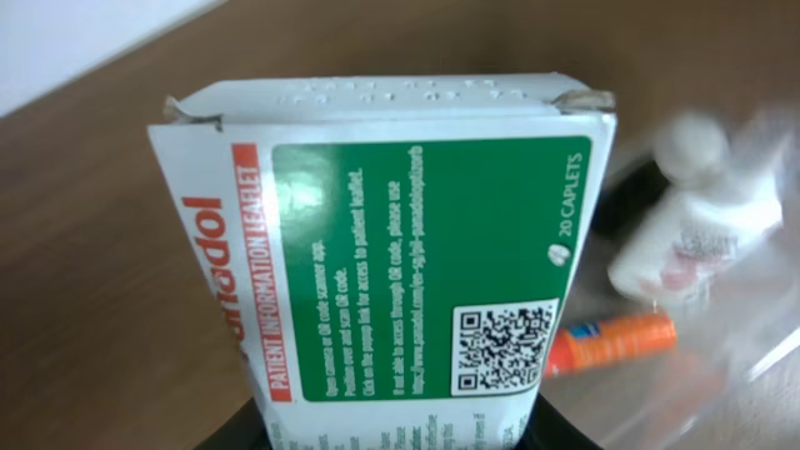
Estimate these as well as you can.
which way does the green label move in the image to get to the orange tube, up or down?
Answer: Down.
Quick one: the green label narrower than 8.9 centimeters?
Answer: Yes.
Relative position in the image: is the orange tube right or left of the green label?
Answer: Right.
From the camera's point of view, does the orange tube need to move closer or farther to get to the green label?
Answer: Closer.
